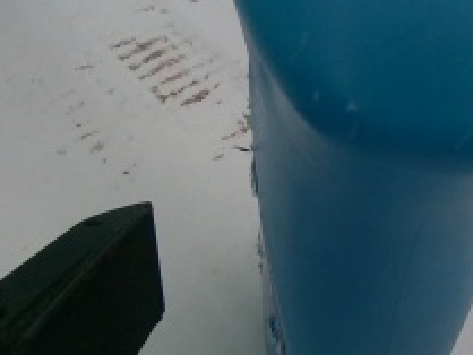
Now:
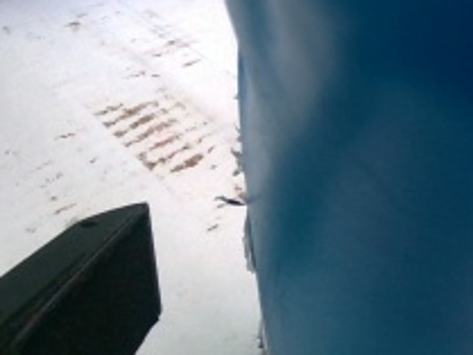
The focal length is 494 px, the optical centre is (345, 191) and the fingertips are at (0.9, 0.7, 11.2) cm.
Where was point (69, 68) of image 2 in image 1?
out of view
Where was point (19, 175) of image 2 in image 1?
[46, 102]
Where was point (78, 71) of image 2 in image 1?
[90, 2]
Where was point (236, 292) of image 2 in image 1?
[239, 213]
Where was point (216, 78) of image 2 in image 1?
[221, 15]
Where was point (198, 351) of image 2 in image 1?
[206, 258]
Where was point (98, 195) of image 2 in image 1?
[117, 125]
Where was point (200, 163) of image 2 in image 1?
[207, 98]
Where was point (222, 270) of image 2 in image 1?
[228, 192]
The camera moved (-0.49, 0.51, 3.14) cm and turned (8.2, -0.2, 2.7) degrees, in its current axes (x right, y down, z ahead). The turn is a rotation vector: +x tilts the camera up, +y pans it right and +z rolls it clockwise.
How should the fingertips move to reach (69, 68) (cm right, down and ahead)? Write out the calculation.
Match in image 1: out of view, so can't triangulate
Depth by eye ≈ 28.9 cm
Right of the camera ≈ -16.3 cm
Down from the camera ≈ -7.2 cm
From the fingertips = (right, down, depth) - fingertips = (-16.3, -7.2, 28.9) - (0.9, 0.7, 11.2) = (-17.2, -7.9, 17.7) cm
Between the fingers? no
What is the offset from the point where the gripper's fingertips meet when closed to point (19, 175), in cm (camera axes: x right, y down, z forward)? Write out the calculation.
Match in image 1: (46, 102)
Lens distortion: small
Without the rotation = (46, 102) rotated by (-8.2, 0.2, -2.7) degrees = (50, 188)
Disparity in x = 50 - 19 = 31 px
Pixels from centre = 50 - 345 = -295 px
Depth = (focal length × move right - pixels from centre × move ahead) / disparity = (494 × (-0.49) - (-295) × 3.14) / 31 = (-242.06 - (-926.3)) / 31 = 684.24 / 31 = 22.1 cm
Right of the camera ≈ -14.8 cm
Down from the camera ≈ -0.7 cm
From the fingertips = (right, down, depth) - fingertips = (-14.8, -0.7, 22.1) - (0.9, 0.7, 11.2) = (-15.7, -1.4, 10.9) cm
Between the fingers? no
